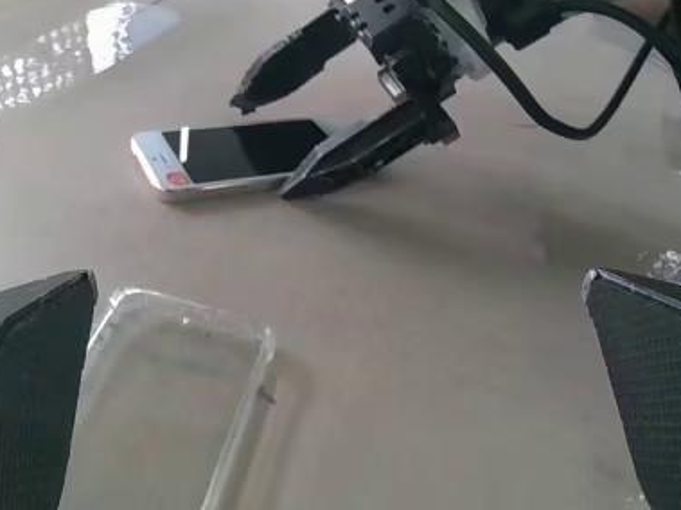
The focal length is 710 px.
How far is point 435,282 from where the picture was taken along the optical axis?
0.30 m

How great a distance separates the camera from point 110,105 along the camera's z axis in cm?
35.9

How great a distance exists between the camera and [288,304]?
26.9 cm

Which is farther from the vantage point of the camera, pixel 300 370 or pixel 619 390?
pixel 300 370

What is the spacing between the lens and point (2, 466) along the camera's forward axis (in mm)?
67

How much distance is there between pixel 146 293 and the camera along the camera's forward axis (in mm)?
256

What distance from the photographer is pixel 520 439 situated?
236 millimetres

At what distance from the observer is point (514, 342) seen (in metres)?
0.27

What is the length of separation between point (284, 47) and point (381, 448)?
0.21 metres

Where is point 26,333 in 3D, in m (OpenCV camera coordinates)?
(-0.034, 0.008, 0.073)

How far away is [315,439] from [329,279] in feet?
0.27

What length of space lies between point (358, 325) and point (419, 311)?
0.03 m

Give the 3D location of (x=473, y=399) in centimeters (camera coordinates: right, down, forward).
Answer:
(4.4, 4.9, 24.6)

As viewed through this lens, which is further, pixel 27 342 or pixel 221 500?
pixel 221 500

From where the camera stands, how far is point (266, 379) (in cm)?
23.7

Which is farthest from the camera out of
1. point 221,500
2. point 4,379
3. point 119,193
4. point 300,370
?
point 119,193

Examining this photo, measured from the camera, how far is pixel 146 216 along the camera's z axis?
0.29 meters

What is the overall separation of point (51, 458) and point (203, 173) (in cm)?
24.2

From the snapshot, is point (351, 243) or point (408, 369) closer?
point (408, 369)

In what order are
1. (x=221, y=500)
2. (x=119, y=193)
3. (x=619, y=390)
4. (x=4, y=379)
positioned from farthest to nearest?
(x=119, y=193) → (x=221, y=500) → (x=619, y=390) → (x=4, y=379)

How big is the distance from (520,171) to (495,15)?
94mm

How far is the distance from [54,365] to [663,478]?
0.07 metres

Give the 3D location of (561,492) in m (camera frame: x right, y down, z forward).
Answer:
(0.066, 0.072, 0.221)
